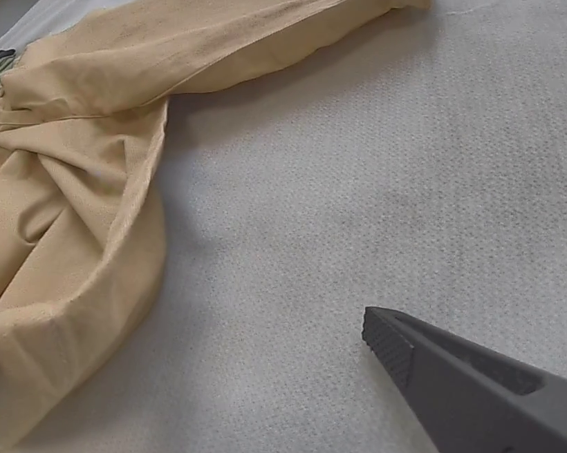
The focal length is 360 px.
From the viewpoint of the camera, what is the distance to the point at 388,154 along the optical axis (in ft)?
0.447

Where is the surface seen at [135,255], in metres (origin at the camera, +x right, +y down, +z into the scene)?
(-0.051, 0.012, 0.121)

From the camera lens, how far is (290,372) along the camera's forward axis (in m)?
0.114

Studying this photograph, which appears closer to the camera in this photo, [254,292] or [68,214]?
[254,292]

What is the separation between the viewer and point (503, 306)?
0.100m

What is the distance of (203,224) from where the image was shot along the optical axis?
6.02 inches

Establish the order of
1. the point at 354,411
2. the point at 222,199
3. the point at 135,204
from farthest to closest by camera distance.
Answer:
the point at 222,199 > the point at 135,204 > the point at 354,411

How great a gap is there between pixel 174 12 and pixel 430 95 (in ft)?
0.744

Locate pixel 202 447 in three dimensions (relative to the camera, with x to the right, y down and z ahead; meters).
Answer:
(-0.022, 0.072, 0.109)

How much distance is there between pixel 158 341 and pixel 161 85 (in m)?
0.127

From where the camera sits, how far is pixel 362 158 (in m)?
0.140

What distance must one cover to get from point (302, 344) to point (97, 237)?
0.350 ft

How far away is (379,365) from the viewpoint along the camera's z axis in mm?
106

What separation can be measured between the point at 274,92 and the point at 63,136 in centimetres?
14.4

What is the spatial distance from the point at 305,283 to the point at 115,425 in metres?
0.087

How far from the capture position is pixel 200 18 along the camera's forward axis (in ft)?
0.792

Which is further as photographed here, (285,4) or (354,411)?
(285,4)

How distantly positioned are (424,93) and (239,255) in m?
0.099

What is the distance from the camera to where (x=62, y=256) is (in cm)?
16.4

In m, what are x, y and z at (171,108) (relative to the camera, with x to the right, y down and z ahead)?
(-0.067, -0.072, 0.204)

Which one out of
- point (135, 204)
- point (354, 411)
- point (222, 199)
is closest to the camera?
point (354, 411)

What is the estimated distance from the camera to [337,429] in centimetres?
10.1

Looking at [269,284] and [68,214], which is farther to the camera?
[68,214]
